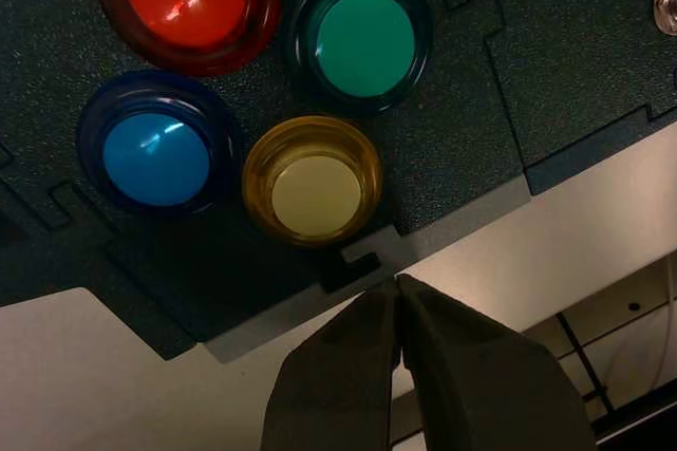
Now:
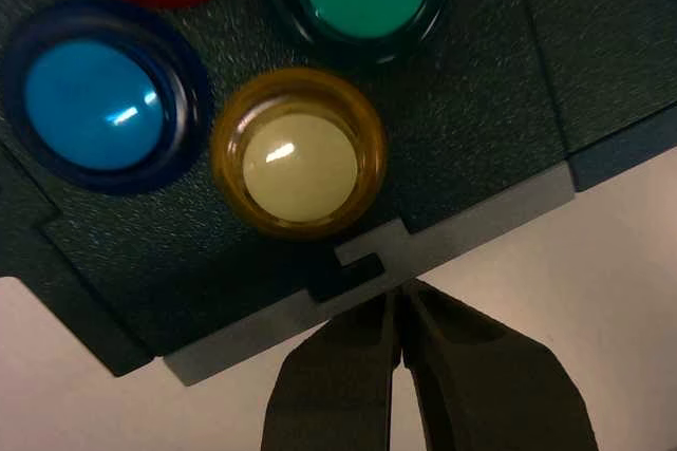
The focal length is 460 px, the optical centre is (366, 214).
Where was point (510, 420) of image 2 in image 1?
on the gripper
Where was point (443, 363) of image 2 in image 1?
on the gripper
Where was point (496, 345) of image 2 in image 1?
on the gripper
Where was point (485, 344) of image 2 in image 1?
on the gripper
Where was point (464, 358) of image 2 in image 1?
on the gripper
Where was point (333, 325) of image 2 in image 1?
on the gripper
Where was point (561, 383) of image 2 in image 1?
on the gripper
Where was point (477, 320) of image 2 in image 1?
on the gripper
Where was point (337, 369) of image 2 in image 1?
on the gripper
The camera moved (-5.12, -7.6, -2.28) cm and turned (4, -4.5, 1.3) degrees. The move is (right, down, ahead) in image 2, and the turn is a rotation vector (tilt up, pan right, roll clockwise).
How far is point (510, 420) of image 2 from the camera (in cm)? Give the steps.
Same point in image 1: it moves with the camera, so can't triangulate
Depth by eye ≈ 7.0 cm
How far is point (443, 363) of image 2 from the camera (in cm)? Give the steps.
Same point in image 1: it moves with the camera, so can't triangulate
Depth by eye ≈ 8.6 cm
